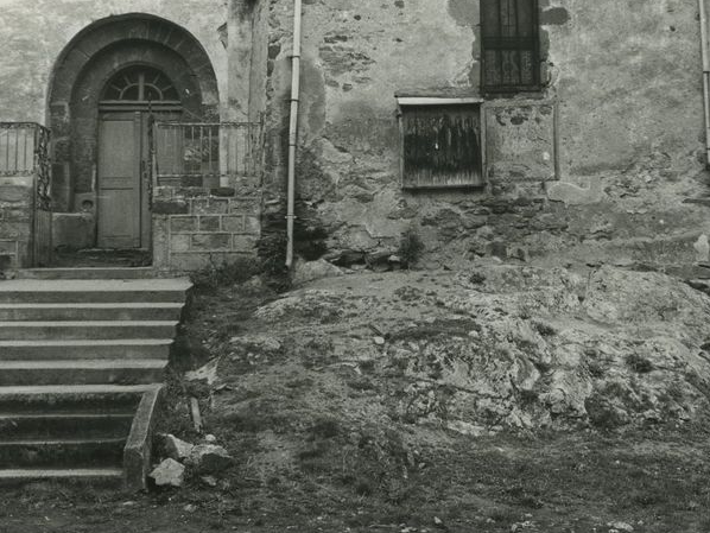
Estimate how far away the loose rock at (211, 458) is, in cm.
882.0
